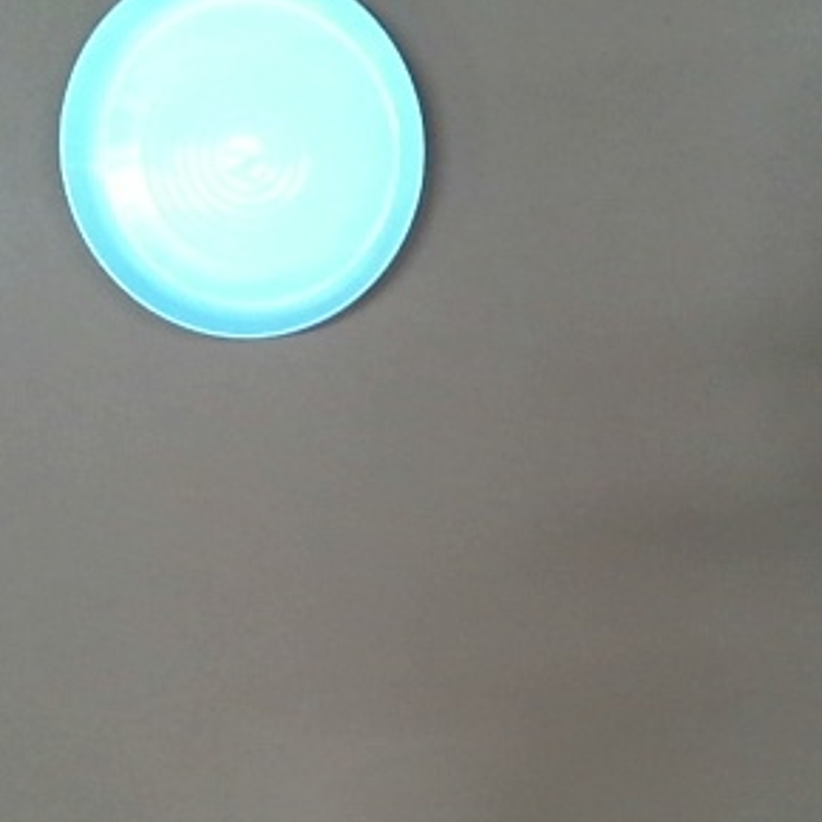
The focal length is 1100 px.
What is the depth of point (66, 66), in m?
0.563
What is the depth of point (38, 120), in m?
0.569
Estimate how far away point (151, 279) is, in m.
0.577
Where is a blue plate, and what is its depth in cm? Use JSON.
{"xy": [245, 120], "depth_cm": 55.9}
